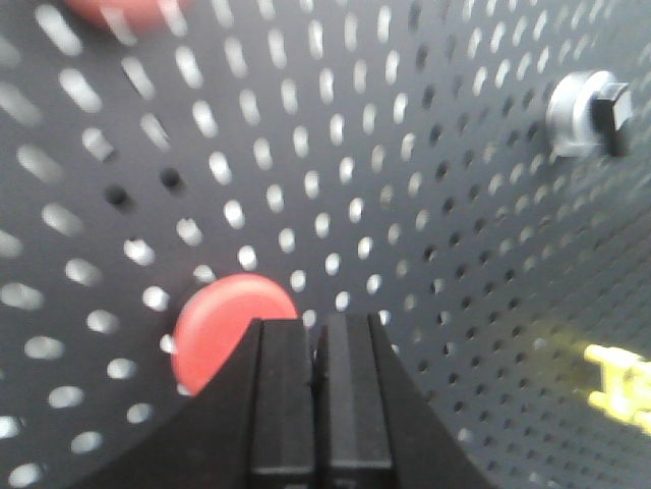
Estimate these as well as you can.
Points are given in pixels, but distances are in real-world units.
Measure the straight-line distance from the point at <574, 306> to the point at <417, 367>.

My estimate is 12.5 centimetres.

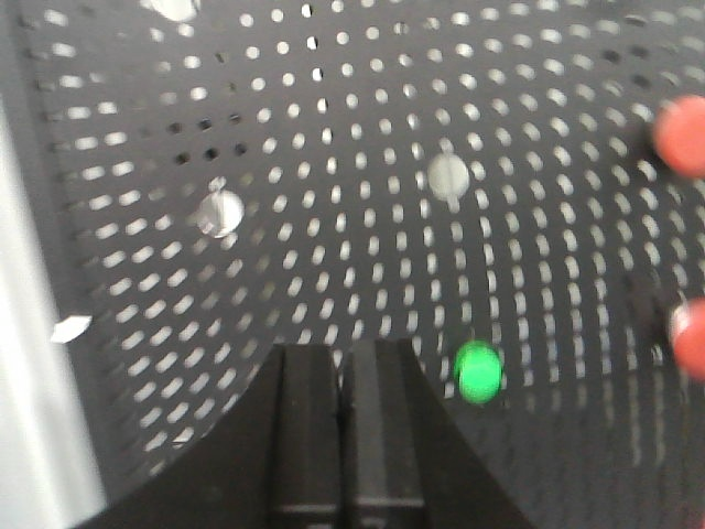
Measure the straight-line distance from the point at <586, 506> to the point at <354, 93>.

My estimate is 29.1 centimetres.

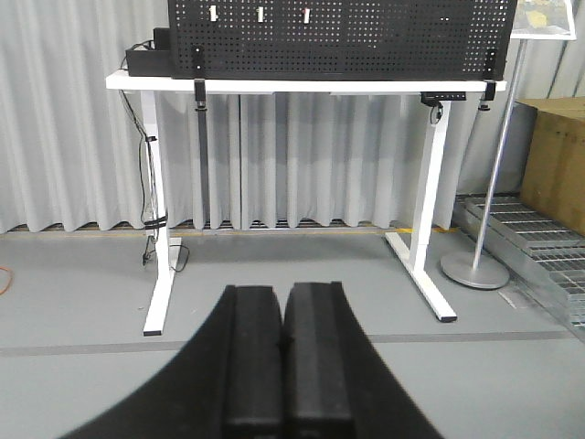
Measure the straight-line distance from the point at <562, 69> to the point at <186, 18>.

My estimate is 192.0 centimetres.

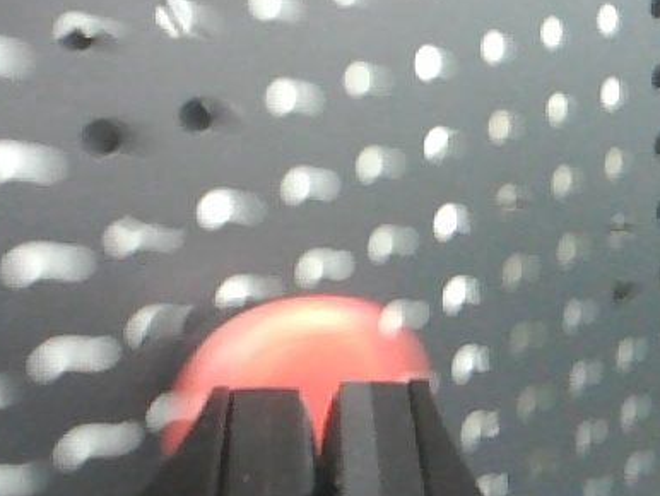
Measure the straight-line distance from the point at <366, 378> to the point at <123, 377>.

My estimate is 4.3 centimetres.

